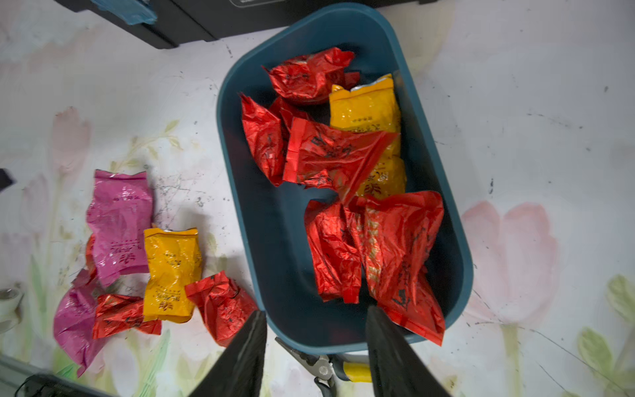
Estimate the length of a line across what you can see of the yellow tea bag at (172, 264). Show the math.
Physical size ≈ 10.2 cm
Opposite edges: (172, 321), (173, 231)
Size in pixels = √((173 − 172)² + (321 − 231)²) = 90 px
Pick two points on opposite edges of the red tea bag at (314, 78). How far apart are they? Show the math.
Physical size ≈ 6.5 cm
Opposite edges: (274, 89), (343, 71)
Size in pixels = √((343 − 274)² + (89 − 71)²) = 71 px
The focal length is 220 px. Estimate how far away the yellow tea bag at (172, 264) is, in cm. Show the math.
Distance from the camera = focal length × physical size / size in pixels = 220 × 10.2 / 90 = 24.9 cm
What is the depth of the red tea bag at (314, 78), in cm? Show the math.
Distance from the camera = focal length × physical size / size in pixels = 220 × 6.5 / 71 = 20.1 cm
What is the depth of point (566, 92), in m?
0.18
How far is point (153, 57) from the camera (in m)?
0.33
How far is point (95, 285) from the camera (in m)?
0.31
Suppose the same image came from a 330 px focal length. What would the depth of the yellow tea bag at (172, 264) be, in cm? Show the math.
Distance from the camera = focal length × physical size / size in pixels = 330 × 10.2 / 90 = 37.4 cm
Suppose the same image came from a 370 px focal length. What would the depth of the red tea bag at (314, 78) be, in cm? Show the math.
Distance from the camera = focal length × physical size / size in pixels = 370 × 6.5 / 71 = 33.9 cm
